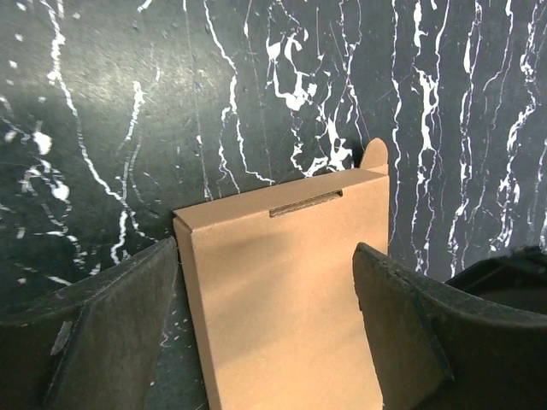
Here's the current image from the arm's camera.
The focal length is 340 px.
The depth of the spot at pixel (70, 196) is 15.0 cm.
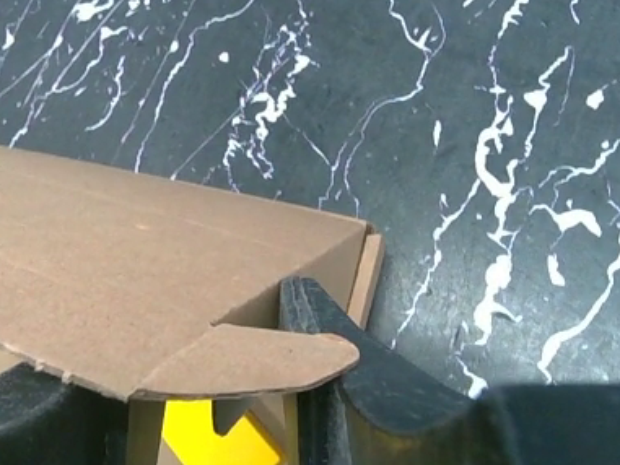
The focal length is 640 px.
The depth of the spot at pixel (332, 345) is 9.9 cm.
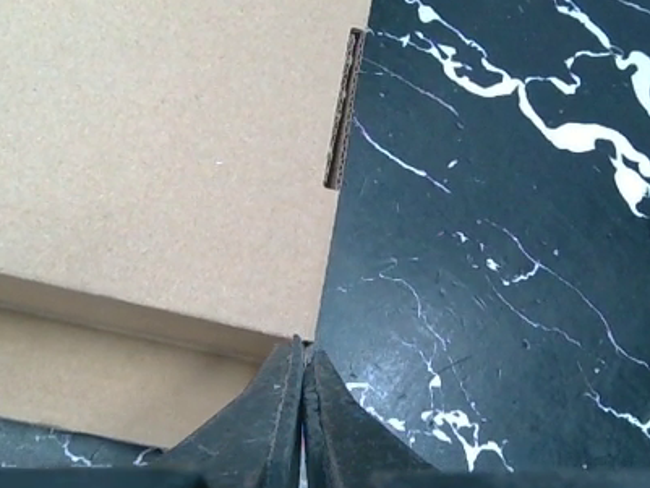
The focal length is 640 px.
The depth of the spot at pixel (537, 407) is 20.0 cm.
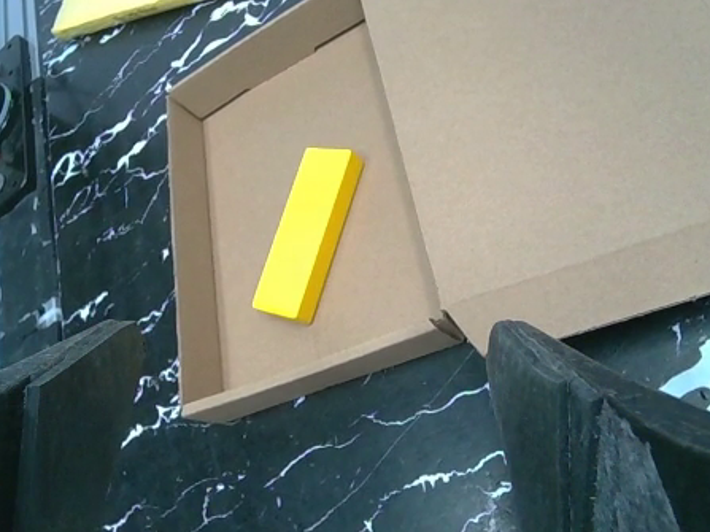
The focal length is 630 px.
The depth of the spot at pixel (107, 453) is 13.2 cm.
